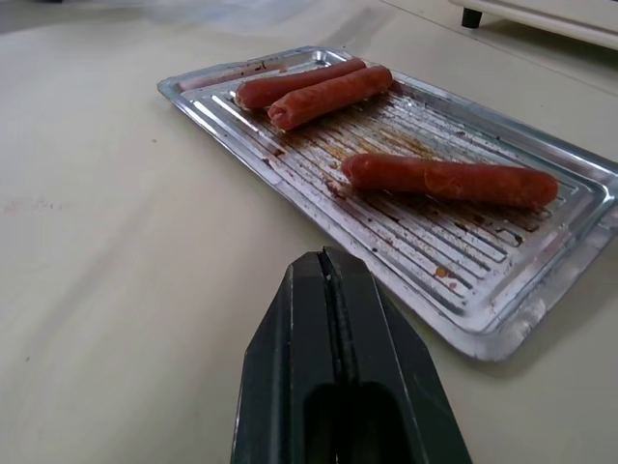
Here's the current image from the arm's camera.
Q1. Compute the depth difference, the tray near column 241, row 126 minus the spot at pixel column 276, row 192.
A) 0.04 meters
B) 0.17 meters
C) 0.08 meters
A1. A

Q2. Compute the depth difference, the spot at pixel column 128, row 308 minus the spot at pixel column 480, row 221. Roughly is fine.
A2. -0.03 meters

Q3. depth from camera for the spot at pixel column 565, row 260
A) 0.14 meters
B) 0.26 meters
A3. A

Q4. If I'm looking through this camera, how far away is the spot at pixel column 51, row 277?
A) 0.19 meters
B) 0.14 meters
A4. B

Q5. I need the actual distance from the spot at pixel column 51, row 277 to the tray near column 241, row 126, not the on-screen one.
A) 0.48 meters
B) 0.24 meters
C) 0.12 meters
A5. C

